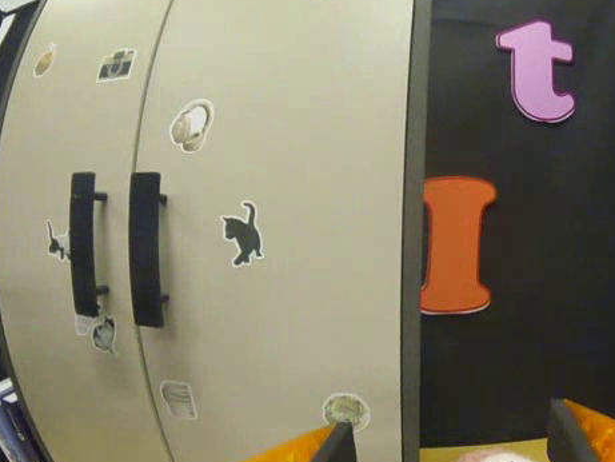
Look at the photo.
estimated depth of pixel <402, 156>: 14.7 in
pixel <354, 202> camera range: 15.1 in
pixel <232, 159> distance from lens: 15.9 in
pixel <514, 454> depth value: 24.2 in
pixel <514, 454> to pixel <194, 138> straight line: 30.3 in
